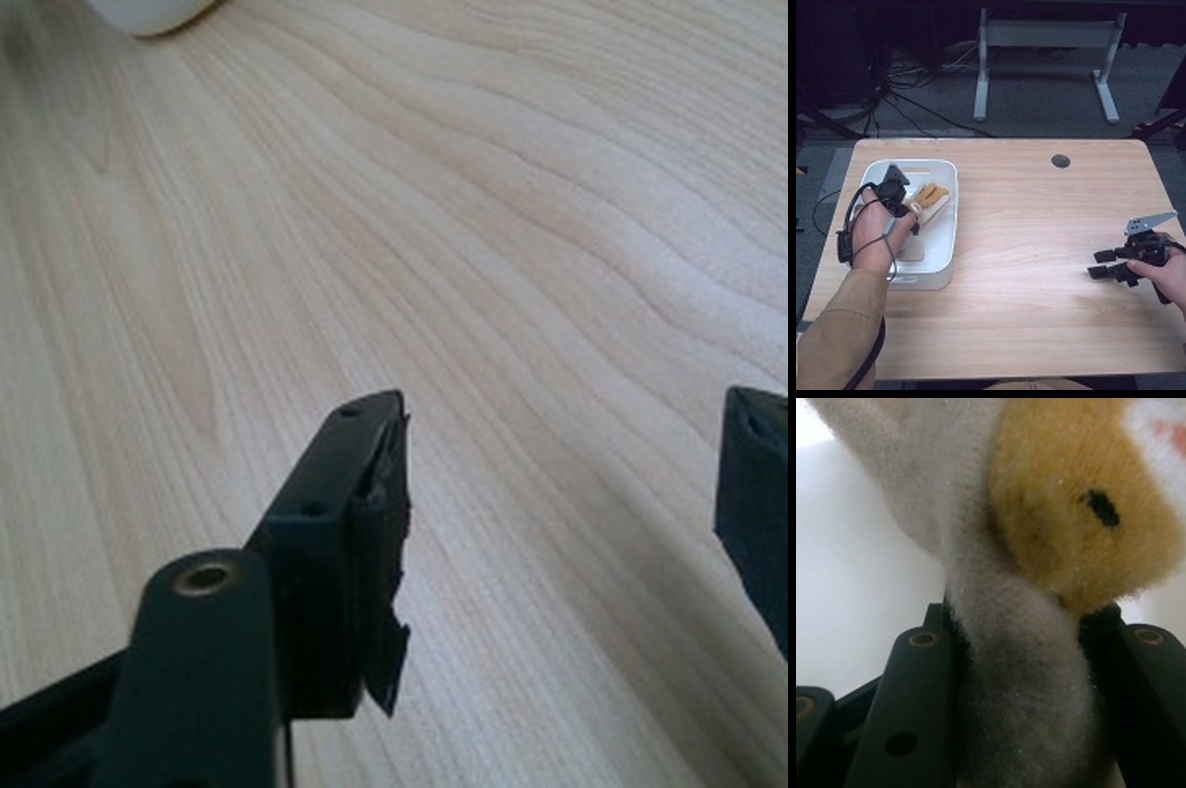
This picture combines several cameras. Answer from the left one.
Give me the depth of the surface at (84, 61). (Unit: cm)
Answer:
33.8 centimeters
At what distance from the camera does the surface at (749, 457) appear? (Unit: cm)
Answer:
8.3 centimeters
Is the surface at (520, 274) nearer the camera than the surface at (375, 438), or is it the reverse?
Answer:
the surface at (375, 438)
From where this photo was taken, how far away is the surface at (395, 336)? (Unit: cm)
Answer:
18.7 centimeters
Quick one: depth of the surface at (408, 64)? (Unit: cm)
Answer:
23.9 centimeters
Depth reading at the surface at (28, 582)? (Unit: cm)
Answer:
20.5 centimeters
